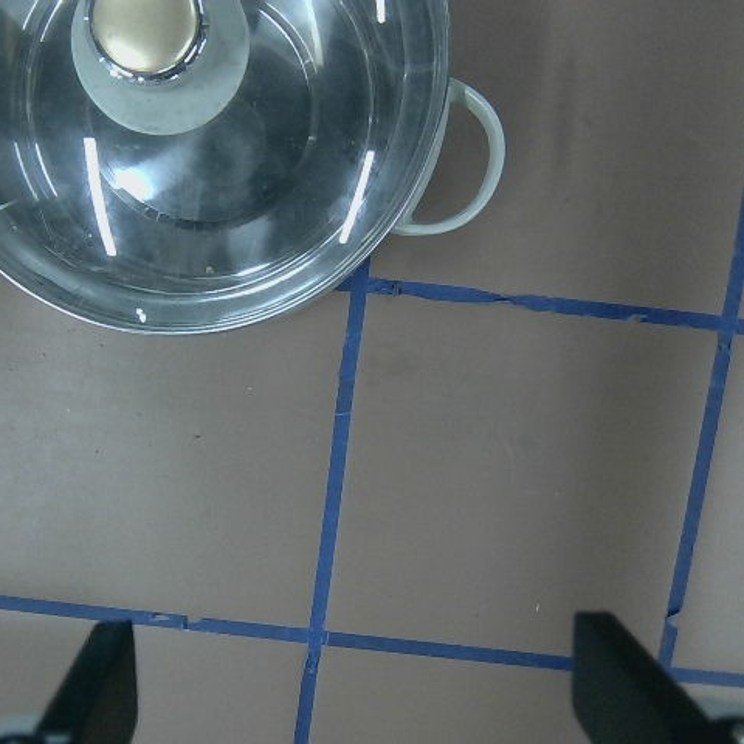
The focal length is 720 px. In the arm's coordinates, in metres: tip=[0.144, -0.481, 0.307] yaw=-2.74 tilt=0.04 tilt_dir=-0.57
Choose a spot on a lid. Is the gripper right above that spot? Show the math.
Lid: at (171, 166)
Going straight down, the gripper lands at: (326, 431)
Error right in the image ≈ -0.087 m
Error up in the image ≈ 0.163 m
Image right, in the arm's axes = (cos(yaw), sin(yaw)) = (cos(-2.74), sin(-2.74)) = (-0.920, -0.391)
Image up, in the arm's axes = (-sin(yaw), cos(yaw)) = (0.391, -0.920)
Move = error right × image right + error up × image up = -0.087 × (-0.920, -0.391) + 0.163 × (0.391, -0.920) = (0.144, -0.116) m
Goal = tip + move = (0.144, -0.481) + (0.144, -0.116) = (0.288, -0.597) m
Length of the move = √(0.144² + (-0.116)²) = 0.185 m
Lined up (within 0.02 m)? 0.185 ≥ 0.02, so no
